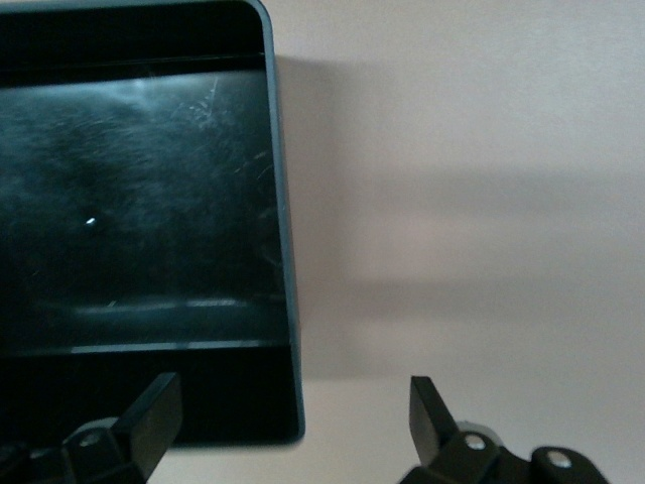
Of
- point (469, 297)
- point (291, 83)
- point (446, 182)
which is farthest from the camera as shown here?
point (469, 297)

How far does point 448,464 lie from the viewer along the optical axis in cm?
9.5

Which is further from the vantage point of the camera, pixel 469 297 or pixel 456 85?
pixel 469 297

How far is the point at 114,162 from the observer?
0.279 m

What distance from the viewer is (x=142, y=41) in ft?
0.712

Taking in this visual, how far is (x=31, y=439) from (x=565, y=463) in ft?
1.002

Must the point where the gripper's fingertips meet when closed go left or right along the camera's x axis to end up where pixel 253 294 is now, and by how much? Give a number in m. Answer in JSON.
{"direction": "left", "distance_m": 0.046}

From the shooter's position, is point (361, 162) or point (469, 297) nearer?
point (361, 162)

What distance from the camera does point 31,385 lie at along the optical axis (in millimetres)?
294

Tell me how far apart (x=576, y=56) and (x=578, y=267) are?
0.154 metres

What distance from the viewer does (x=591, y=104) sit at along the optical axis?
10.53 inches

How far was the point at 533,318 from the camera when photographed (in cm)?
31.8

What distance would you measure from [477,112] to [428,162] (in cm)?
4.7

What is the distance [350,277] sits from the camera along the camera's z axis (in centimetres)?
30.7

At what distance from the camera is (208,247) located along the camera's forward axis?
29.8 centimetres

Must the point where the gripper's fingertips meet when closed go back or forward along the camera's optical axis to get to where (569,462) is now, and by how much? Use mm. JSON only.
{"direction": "back", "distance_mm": 70}

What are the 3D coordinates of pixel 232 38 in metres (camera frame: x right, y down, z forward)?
(-0.053, -0.117, 0.221)

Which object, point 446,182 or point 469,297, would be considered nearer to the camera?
point 446,182

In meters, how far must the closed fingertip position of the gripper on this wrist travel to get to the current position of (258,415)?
0.116

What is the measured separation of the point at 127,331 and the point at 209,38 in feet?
0.767

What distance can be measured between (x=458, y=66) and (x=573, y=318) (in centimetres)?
22.2

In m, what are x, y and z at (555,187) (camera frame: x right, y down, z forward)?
(0.170, -0.042, 0.285)

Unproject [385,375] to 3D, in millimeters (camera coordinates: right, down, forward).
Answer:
(52, 113, 334)

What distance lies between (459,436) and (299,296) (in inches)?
8.34

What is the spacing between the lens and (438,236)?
0.973ft

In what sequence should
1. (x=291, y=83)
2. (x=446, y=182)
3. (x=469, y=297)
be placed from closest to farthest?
(x=291, y=83) → (x=446, y=182) → (x=469, y=297)

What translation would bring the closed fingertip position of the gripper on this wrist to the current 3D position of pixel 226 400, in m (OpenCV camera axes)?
(-0.059, 0.051, 0.110)
